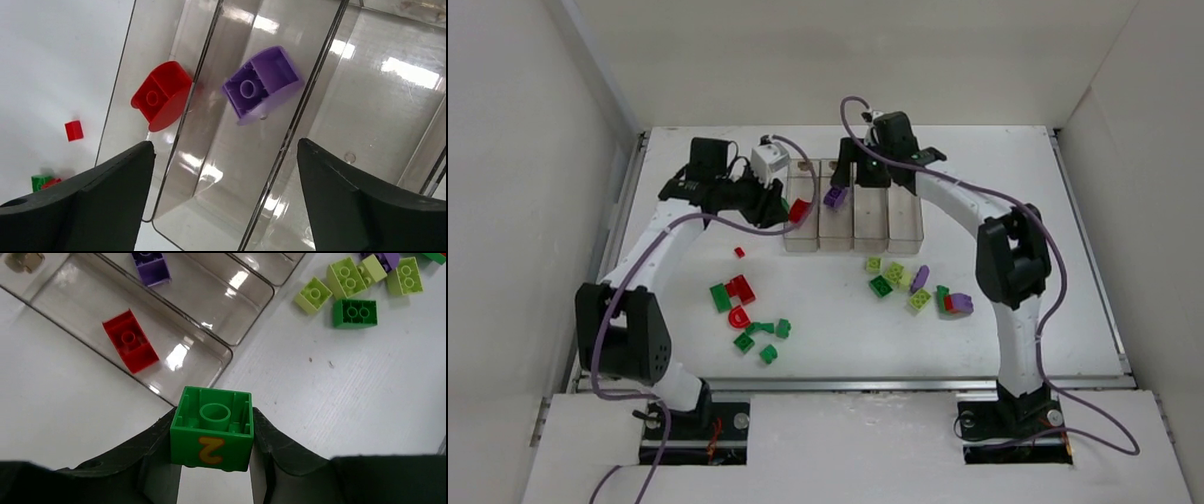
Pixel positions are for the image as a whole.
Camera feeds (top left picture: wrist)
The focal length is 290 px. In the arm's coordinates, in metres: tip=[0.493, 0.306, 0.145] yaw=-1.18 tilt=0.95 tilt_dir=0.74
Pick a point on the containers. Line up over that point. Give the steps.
Containers: at (381, 77)
Spot straight below the gripper: (285, 130)
Error right in the image: about 0.074 m
Error up in the image: about 0.040 m
Image right, in the arm's axes = (cos(yaw), sin(yaw)) = (cos(-1.18), sin(-1.18)) = (0.381, -0.925)
Image up, in the arm's axes = (-sin(yaw), cos(yaw)) = (0.925, 0.381)
Move = error right * image right + error up * image up = 0.074 * (0.381, -0.925) + 0.040 * (0.925, 0.381) = (0.065, -0.053) m
New position = tip + move = (0.493, 0.306) + (0.065, -0.053) = (0.558, 0.253) m
Length of the move = sqrt(0.065^2 + (-0.053)^2) = 0.084 m
Lined up already (within 0.02 m)? 0.084 >= 0.02, so no
